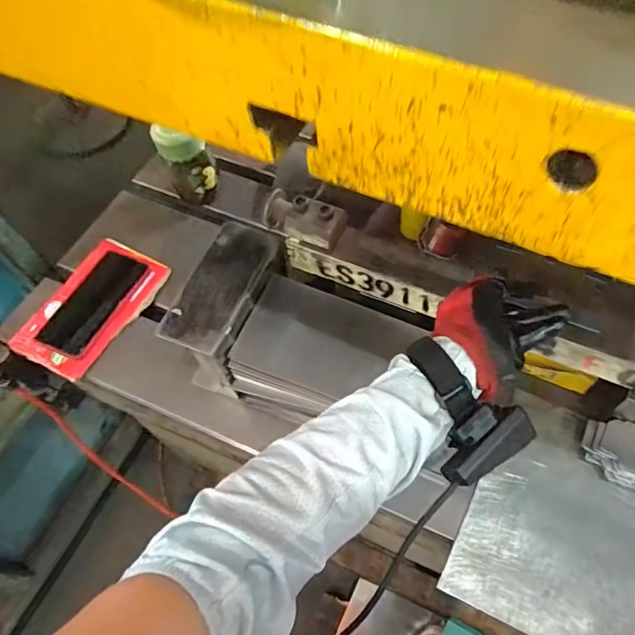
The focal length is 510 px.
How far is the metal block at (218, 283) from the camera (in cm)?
56.6
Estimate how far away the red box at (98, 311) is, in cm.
69.2
